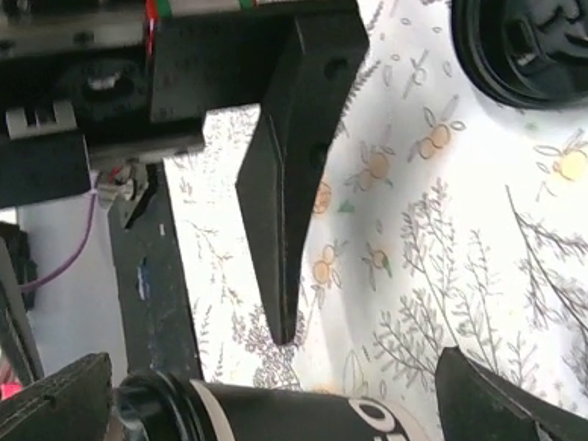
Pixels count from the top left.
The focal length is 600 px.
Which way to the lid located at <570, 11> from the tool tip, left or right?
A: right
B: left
A
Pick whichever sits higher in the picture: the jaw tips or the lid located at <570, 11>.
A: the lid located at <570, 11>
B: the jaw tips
A
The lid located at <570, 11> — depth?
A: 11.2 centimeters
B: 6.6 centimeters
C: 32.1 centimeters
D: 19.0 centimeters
D
